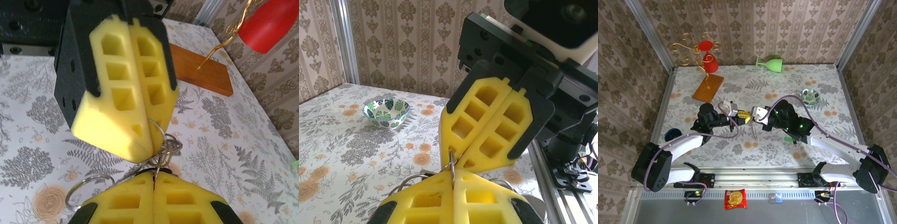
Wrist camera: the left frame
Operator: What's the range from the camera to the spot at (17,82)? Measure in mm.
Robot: About 314 millimeters from the camera.
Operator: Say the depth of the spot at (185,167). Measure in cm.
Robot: The spot at (185,167) sits about 35.1 centimeters away.
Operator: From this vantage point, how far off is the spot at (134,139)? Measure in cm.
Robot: Looks like 7.7 centimeters.
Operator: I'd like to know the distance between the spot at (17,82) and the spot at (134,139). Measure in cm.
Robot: Roughly 33.2 centimeters in a straight line.
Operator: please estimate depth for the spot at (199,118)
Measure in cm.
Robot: Maybe 43.6 centimeters.
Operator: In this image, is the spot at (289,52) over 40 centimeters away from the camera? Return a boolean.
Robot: true
